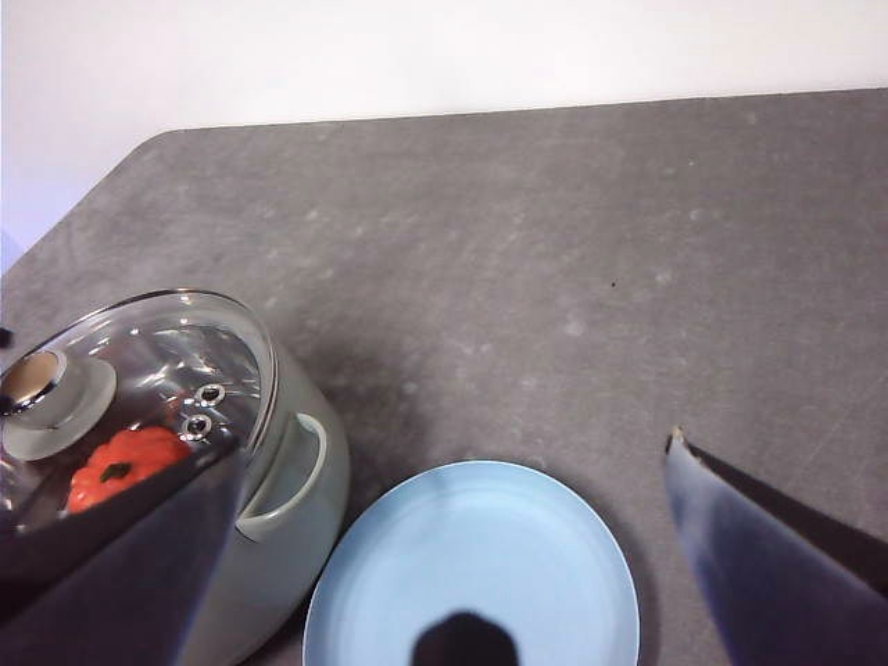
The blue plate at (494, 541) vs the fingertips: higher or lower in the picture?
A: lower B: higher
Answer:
A
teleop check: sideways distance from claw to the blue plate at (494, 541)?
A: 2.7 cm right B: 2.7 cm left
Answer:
A
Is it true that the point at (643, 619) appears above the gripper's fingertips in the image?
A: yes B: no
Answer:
B
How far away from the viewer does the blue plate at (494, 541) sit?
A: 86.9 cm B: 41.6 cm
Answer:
B
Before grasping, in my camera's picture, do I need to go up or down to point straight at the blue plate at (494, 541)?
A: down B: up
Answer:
A
